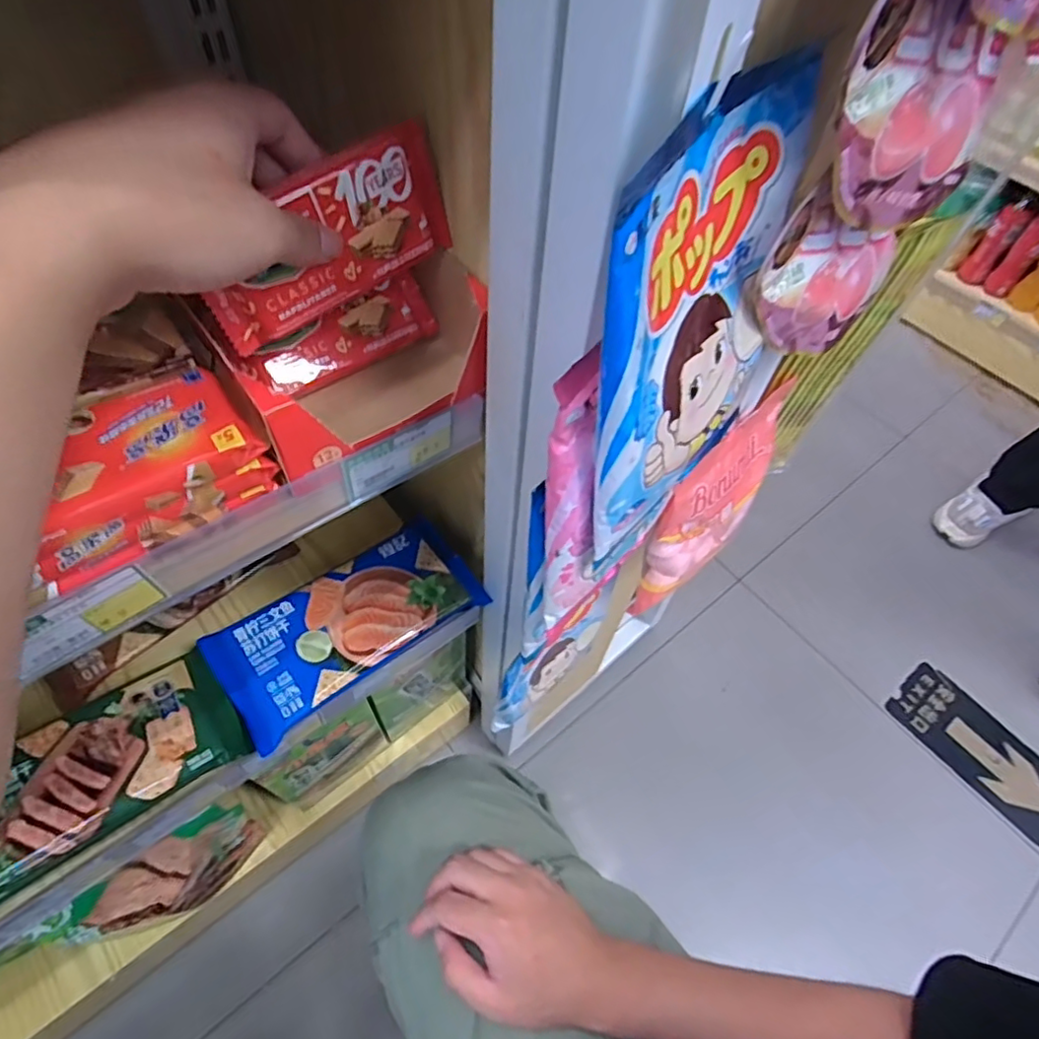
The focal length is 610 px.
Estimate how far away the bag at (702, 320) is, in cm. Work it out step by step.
Opposite edges: (734, 75), (622, 556)
Physical span ≈ 20.9 cm
Apparent span = √((734 − 622)² + (556 − 75)²) = 494 px
Distance from the camera = focal length × physical span ÷ apparent span = 610 × 20.9 ÷ 494 = 25.8 cm
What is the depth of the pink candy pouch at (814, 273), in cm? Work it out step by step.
Opposite edges: (885, 231), (784, 353)
Physical span ≈ 7.8 cm
Apparent span = √((885 − 784)² + (353 − 231)²) = 158 px
Distance from the camera = focal length × physical span ÷ apparent span = 610 × 7.8 ÷ 158 = 30.1 cm
